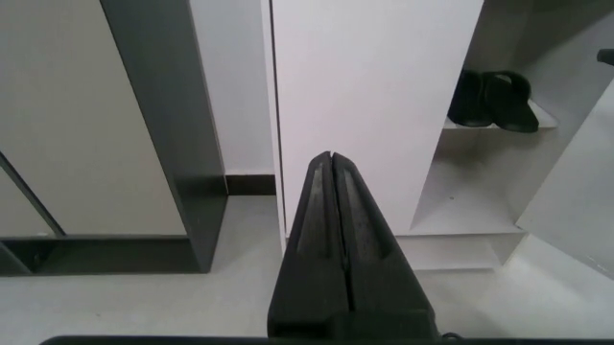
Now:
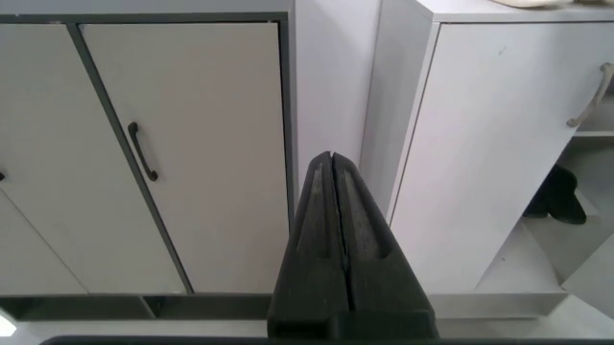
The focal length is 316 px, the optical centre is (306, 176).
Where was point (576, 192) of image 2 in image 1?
[529, 100]
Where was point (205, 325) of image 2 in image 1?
[94, 281]
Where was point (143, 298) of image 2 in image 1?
[4, 244]
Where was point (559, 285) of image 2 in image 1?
[514, 223]
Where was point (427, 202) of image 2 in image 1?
[317, 80]
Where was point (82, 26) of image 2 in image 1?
out of view
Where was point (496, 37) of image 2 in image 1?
out of view
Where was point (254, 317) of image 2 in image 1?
[154, 272]
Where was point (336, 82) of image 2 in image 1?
out of view
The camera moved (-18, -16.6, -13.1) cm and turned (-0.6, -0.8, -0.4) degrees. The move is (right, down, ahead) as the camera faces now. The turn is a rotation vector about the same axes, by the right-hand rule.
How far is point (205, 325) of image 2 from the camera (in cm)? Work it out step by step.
Match in image 1: (94, 281)
Lens distortion: small
Without the rotation = (94, 281) rotated by (0.6, 0.8, 0.4) degrees = (100, 275)
Disparity in x = 100 - 205 = -105 px
Pixels from centre = 100 - 306 = -206 px
Depth = (focal length · move right - pixels from centre · move ahead) / disparity = (316 · (-18) - (-206) · (-13.1)) / (-105) = (-5688 - 2698.6) / (-105) = -8386.6 / (-105) = 79.9 cm
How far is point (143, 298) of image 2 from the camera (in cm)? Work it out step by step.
Match in image 1: (4, 244)
Lens distortion: small
Without the rotation = (4, 244) rotated by (0.6, 0.8, 0.4) degrees = (13, 238)
Disparity in x = 13 - 143 = -130 px
Pixels from centre = 13 - 306 = -293 px
Depth = (focal length · move right - pixels from centre · move ahead) / disparity = (316 · (-18) - (-293) · (-13.1)) / (-130) = (-5688 - 3838.3) / (-130) = -9526.3 / (-130) = 73.3 cm
